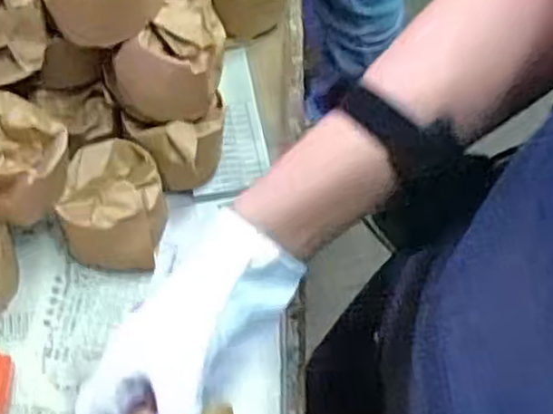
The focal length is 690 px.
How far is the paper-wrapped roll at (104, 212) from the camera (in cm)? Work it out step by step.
Edges: (112, 138), (111, 271)
True size: about 9.7 cm
Size in pixels = sqrt((112 - 111)^2 + (271 - 138)^2) = 133 px
Distance = focal length * true size / size in pixels = 690 * 9.7 / 133 = 50.3 cm
